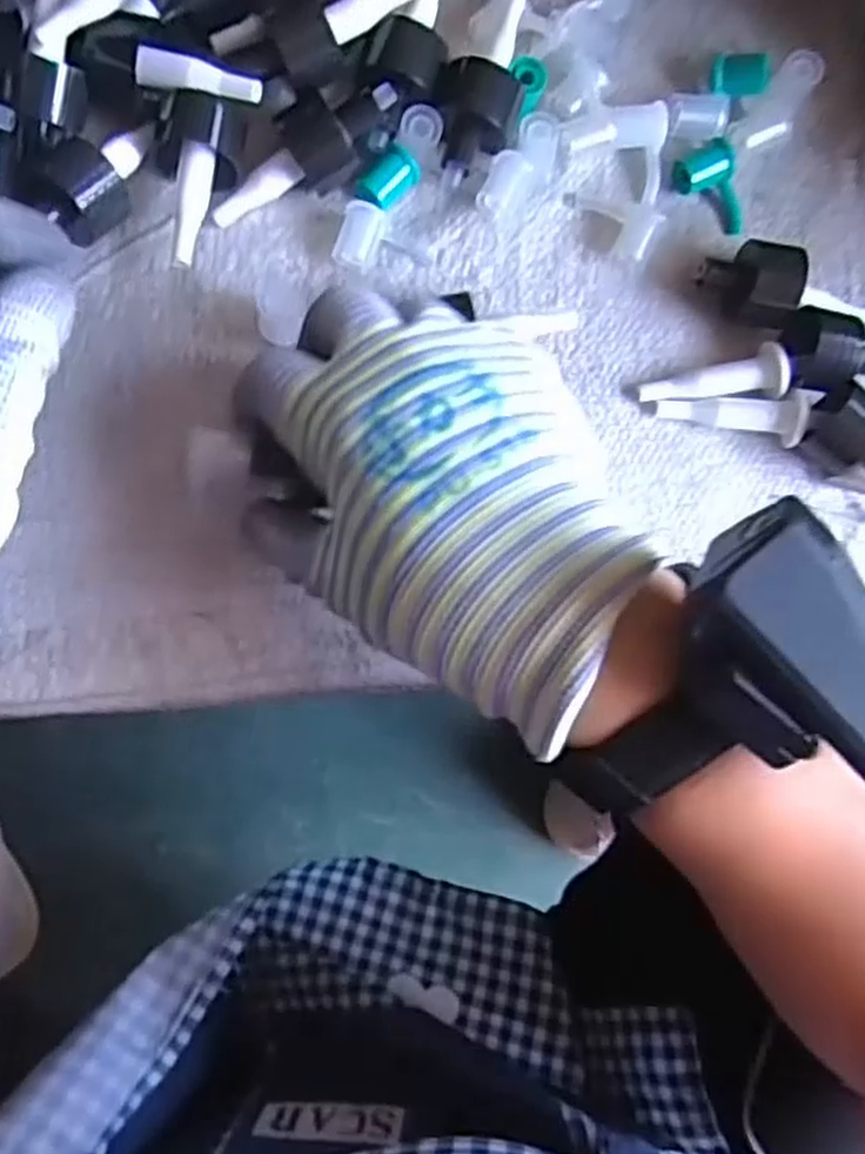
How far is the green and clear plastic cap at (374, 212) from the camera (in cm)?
34.2
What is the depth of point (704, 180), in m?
0.360
